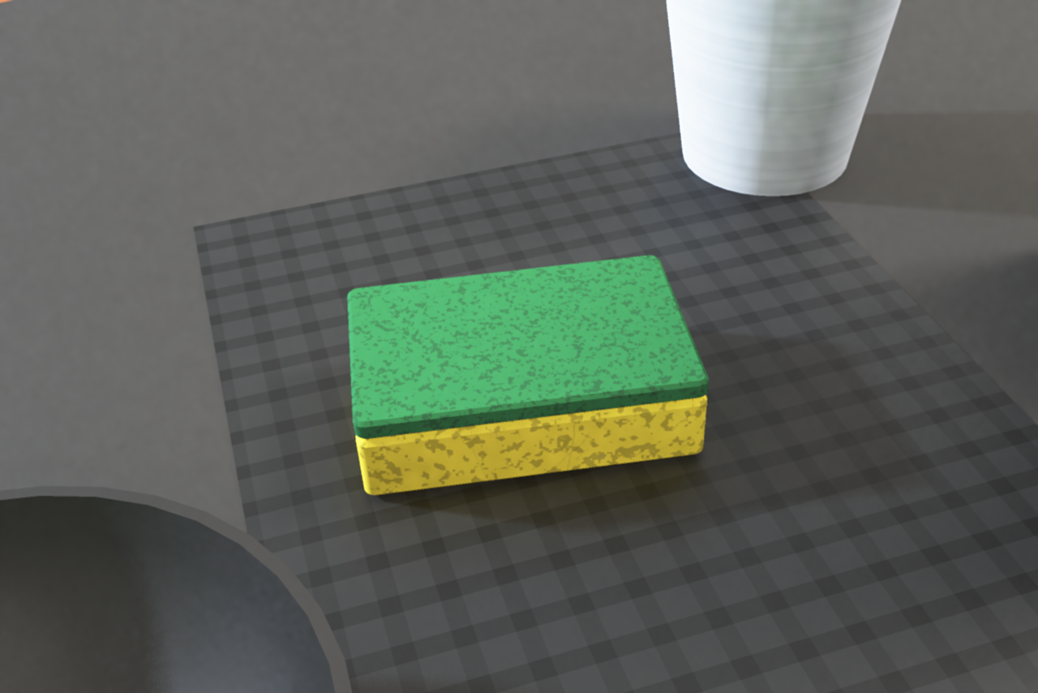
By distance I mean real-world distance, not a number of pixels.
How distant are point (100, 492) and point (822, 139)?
26.8 cm

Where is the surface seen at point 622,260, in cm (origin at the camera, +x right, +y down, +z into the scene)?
(3.1, -2.5, 34.5)

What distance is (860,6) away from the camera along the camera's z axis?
1.212 feet

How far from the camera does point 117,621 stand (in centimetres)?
26.0

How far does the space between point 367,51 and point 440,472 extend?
0.922ft

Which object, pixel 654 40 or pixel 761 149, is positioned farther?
pixel 654 40

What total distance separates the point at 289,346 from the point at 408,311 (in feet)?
0.17

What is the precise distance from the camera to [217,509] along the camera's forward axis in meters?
0.31

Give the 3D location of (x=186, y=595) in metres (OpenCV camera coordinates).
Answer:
(-0.073, 0.054, 0.255)

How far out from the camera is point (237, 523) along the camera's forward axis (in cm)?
30.7

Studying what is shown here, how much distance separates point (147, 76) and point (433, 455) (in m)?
0.30

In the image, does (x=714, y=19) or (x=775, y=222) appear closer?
(x=714, y=19)

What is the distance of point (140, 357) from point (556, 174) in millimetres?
166

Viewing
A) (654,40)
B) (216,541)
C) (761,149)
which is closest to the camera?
(216,541)

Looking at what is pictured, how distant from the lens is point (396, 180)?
44.0 cm

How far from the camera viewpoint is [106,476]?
322 mm

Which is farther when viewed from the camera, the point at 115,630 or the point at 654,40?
the point at 654,40

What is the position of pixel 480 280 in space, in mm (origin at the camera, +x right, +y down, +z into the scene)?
(-11, -19, 340)

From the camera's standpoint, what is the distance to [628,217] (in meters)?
0.41

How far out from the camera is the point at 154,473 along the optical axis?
323 millimetres

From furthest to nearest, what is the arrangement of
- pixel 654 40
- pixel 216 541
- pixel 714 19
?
pixel 654 40
pixel 714 19
pixel 216 541

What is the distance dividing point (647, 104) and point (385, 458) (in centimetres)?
23.6

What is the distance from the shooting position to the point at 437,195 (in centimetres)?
43.0
